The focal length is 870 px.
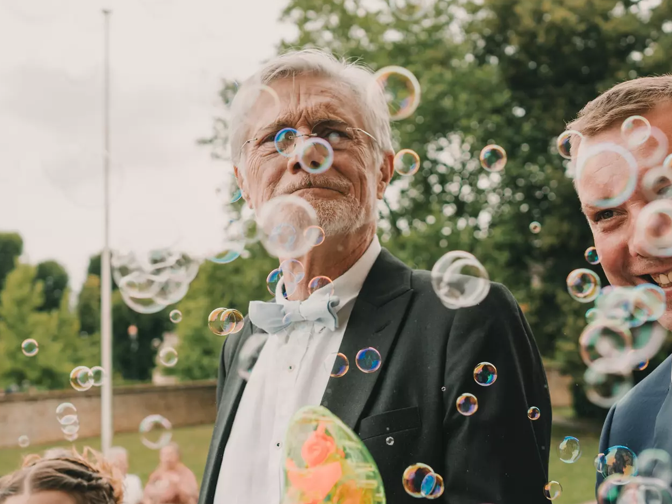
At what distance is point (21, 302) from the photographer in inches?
1558

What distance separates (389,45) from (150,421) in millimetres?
17591

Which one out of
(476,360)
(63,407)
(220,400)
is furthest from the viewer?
(63,407)

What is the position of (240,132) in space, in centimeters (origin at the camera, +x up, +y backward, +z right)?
(39, -286, -31)

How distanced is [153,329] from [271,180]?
3351 cm

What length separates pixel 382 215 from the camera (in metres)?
17.4

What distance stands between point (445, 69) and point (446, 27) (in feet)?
6.04

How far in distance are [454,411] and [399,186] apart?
15.8 m

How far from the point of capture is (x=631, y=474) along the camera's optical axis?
247 cm

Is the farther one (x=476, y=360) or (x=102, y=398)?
(x=102, y=398)

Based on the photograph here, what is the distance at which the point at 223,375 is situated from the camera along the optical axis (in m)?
2.95

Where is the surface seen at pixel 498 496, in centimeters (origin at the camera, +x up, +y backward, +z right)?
(-60, -209, 39)

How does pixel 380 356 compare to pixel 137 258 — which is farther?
pixel 137 258

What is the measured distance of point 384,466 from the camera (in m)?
2.16

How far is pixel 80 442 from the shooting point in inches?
846

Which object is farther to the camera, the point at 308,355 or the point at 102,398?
the point at 102,398

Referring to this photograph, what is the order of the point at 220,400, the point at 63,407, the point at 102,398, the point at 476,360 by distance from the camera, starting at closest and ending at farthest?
the point at 476,360
the point at 220,400
the point at 63,407
the point at 102,398

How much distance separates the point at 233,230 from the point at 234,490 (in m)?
1.23

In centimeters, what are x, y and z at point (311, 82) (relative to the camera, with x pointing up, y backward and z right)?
(53, -272, -7)

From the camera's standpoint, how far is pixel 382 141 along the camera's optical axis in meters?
2.84

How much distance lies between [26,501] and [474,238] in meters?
15.1

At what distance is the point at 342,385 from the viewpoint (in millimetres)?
2334

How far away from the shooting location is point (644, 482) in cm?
233
